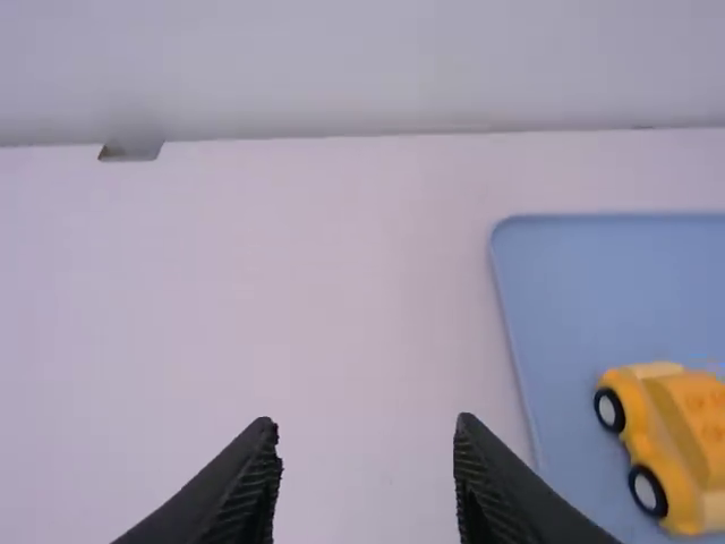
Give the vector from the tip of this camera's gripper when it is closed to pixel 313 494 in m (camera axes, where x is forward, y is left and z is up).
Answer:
(0.176, 0.032, -0.099)

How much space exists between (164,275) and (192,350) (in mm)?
81

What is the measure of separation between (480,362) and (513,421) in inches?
1.81

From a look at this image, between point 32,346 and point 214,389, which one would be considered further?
point 32,346

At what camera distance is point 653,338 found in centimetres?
33.0

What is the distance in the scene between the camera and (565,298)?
35.2 centimetres

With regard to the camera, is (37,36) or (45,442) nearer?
(45,442)

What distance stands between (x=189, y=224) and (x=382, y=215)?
178mm

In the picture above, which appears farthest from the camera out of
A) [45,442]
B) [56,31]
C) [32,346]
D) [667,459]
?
[56,31]

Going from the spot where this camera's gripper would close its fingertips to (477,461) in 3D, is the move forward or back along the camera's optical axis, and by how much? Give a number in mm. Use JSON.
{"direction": "back", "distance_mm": 21}

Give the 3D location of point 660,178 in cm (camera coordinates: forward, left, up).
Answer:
(44.0, -29.7, 9.9)

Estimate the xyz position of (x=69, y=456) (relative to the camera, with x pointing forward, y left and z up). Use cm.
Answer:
(28.6, 19.1, -11.6)

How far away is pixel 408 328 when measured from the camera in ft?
1.12

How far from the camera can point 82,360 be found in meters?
0.33

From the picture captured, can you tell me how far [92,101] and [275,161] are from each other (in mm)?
212

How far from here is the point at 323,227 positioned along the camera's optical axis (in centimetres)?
40.5

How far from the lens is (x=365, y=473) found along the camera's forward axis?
0.914 ft

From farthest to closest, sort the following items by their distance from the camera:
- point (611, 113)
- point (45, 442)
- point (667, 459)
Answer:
point (611, 113) → point (45, 442) → point (667, 459)

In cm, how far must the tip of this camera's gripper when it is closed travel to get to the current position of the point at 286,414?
22.1

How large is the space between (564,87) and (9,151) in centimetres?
60.4

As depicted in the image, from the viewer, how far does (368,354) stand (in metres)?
0.33

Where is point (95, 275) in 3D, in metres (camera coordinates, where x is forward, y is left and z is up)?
(0.374, 0.228, 0.001)

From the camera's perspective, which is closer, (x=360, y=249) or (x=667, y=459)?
(x=667, y=459)

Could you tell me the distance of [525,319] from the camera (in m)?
0.34

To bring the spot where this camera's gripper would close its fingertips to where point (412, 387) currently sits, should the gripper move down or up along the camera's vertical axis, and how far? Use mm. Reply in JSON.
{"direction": "down", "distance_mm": 42}

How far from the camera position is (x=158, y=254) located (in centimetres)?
38.7

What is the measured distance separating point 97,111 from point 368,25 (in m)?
0.31
